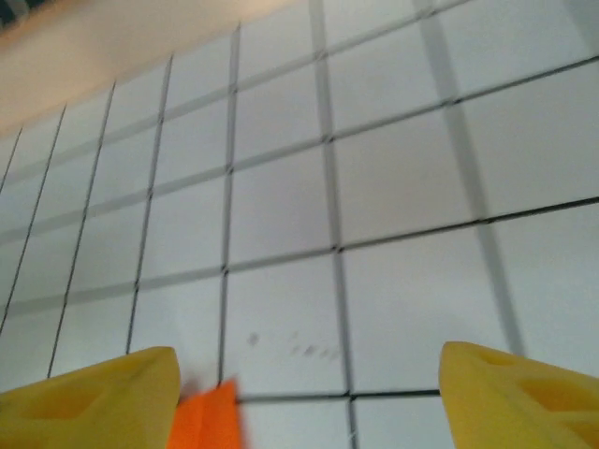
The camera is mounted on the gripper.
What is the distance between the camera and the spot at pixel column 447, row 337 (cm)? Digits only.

22.3

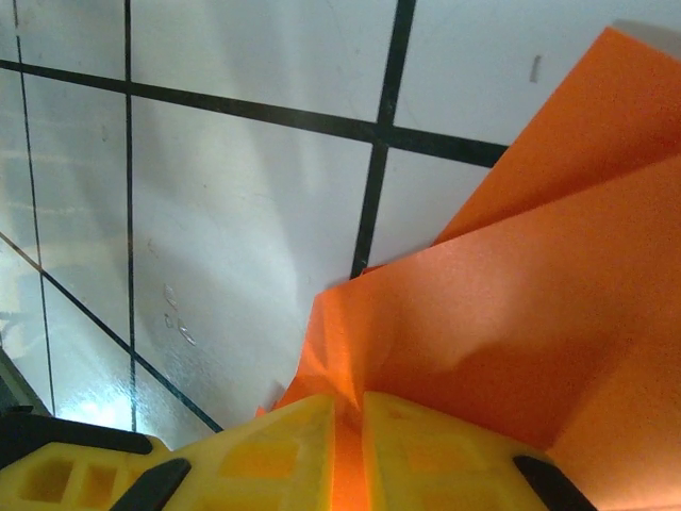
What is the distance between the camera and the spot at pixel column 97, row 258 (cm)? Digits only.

17.4

